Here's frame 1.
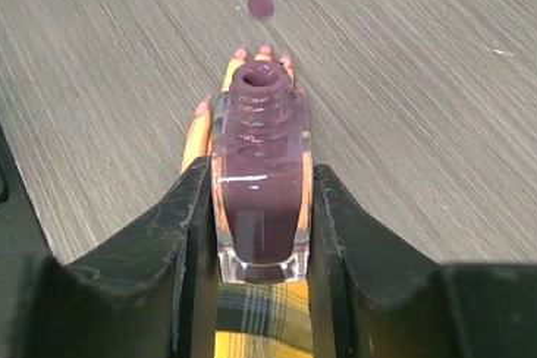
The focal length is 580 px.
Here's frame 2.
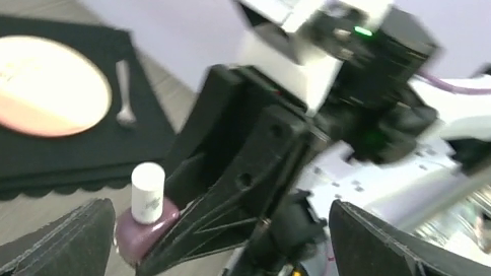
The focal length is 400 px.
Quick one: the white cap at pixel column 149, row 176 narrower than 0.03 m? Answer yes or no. Yes
